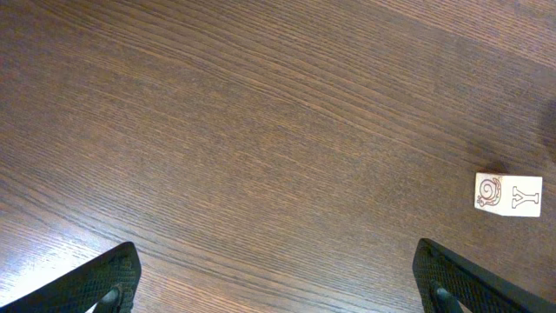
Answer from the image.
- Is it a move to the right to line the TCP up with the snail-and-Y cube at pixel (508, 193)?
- Yes
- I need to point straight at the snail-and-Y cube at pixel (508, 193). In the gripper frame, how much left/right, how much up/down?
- 17.3cm right, 4.4cm down
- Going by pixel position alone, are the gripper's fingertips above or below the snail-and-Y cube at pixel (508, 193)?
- Below
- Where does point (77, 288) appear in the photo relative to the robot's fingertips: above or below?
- Below
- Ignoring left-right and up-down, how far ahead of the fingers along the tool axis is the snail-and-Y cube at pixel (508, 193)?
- About 10.6cm
